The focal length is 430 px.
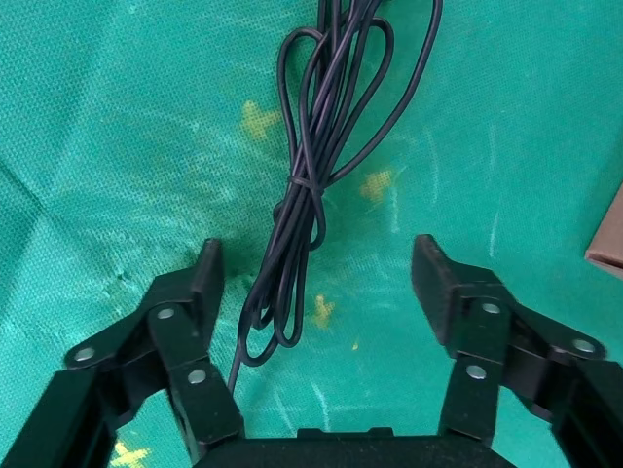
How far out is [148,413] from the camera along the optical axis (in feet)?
0.538

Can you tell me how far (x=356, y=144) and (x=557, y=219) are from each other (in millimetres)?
117

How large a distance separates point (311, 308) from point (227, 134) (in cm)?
7.9

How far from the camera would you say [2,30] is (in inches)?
4.67

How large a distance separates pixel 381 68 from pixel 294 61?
32mm

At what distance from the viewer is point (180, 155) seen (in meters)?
0.145

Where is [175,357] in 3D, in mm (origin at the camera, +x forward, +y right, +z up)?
(92, -30, -27)

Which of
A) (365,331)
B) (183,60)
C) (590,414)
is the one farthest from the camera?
(365,331)

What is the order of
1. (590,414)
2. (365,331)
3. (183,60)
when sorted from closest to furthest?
(590,414) < (183,60) < (365,331)

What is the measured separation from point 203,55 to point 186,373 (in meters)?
0.103

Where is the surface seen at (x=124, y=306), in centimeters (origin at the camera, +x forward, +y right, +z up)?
(15.1, -6.9, -2.6)

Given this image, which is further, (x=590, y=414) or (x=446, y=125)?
(x=446, y=125)

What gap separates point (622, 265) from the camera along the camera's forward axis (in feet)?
0.677

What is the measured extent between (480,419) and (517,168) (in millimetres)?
146

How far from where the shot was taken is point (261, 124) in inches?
5.96

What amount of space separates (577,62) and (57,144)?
21.3 centimetres

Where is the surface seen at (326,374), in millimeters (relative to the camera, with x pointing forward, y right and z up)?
(190, 6, -63)

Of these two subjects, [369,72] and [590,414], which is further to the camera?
[369,72]

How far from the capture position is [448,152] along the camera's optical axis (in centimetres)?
18.1

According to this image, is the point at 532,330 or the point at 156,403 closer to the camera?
the point at 532,330

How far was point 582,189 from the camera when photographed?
213mm

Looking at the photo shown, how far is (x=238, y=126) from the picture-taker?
0.488 ft

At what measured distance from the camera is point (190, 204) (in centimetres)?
15.0
